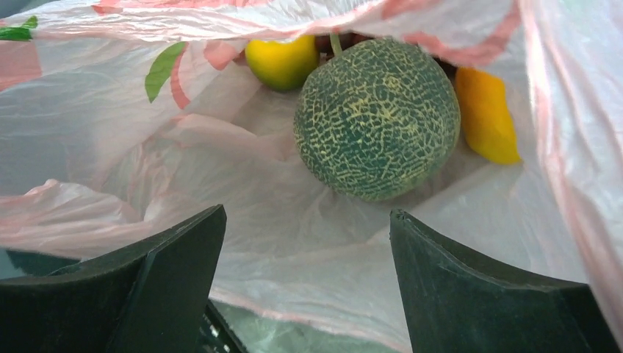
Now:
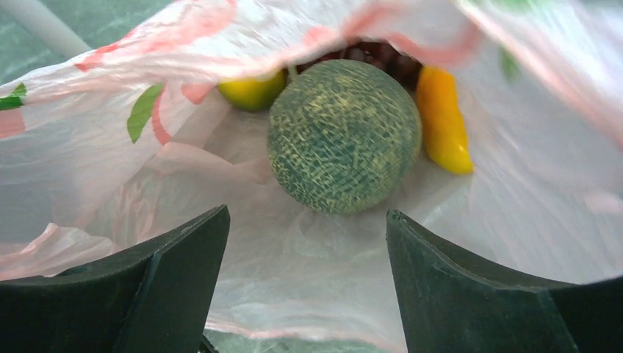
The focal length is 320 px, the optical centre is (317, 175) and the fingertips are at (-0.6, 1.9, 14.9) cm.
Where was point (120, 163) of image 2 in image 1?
[136, 122]
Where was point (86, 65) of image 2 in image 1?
[103, 8]
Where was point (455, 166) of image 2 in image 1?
[499, 156]
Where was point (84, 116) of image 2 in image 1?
[102, 68]
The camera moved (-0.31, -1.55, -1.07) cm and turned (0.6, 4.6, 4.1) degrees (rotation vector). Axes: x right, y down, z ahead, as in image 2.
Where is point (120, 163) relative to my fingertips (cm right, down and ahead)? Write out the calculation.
Match in image 1: (136, 122)
Lens distortion: small
With the camera's turn undone = (136, 122) rotated by (-0.6, -4.6, -4.1) degrees = (97, 137)
Disparity in y = 137 - 163 = -26 px
Pixels from centre = 137 - 175 = -38 px
Depth = (focal length * move down - pixels from centre * move ahead) / disparity = (320 * (-1.55) - (-38) * (-1.07)) / (-26) = (-496 - 40.66) / (-26) = -536.66 / (-26) = 20.6 cm
Right of the camera ≈ -12.8 cm
Down from the camera ≈ -0.8 cm
From the fingertips = (right, down, depth) - fingertips = (-12.8, -0.8, 20.6) - (-0.6, 1.9, 14.9) = (-12.2, -2.7, 5.7) cm
Would the fingertips close on that exact spot? no
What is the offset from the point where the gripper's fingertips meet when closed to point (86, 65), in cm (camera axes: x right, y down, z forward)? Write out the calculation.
Match in image 1: (103, 8)
Lens distortion: small
With the camera's turn undone = (103, 8) rotated by (-0.6, -4.6, -4.1) degrees = (53, 20)
Disparity in y = 20 - 65 = -45 px
Pixels from centre = 20 - 175 = -155 px
Depth = (focal length * move down - pixels from centre * move ahead) / disparity = (320 * (-1.55) - (-155) * (-1.07)) / (-45) = (-496 - 165.85) / (-45) = -661.85 / (-45) = 14.7 cm
Right of the camera ≈ -10.8 cm
Down from the camera ≈ -5.1 cm
From the fingertips = (right, down, depth) - fingertips = (-10.8, -5.1, 14.7) - (-0.6, 1.9, 14.9) = (-10.2, -7.0, -0.2) cm
Would the fingertips close on that exact spot? no
